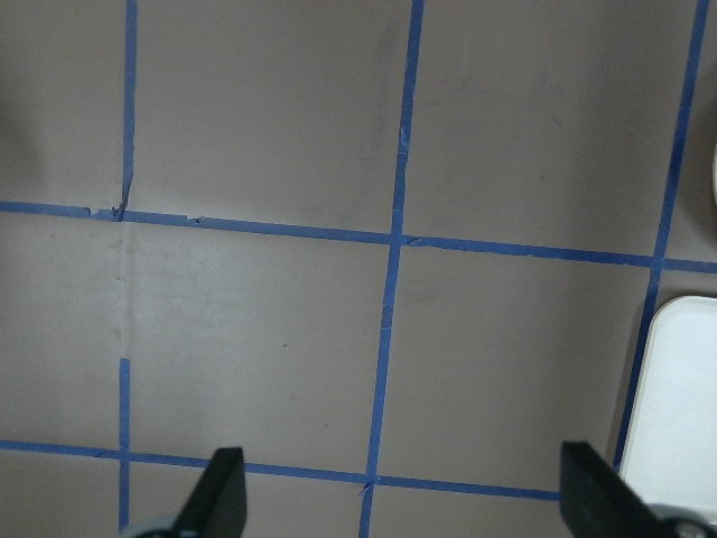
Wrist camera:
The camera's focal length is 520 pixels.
Q: From the viewpoint of this shot, is pixel x=598, y=507 under 230 mm away?
A: yes
Q: Report the point-to-point distance between pixel x=305, y=247 and pixel x=28, y=309. [mm]
A: 273
Q: dist pixel x=667, y=508 to pixel x=63, y=30? [mm]
A: 719
Q: What depth would a depth sensor at the camera report for pixel x=28, y=309? [mm]
A: 495
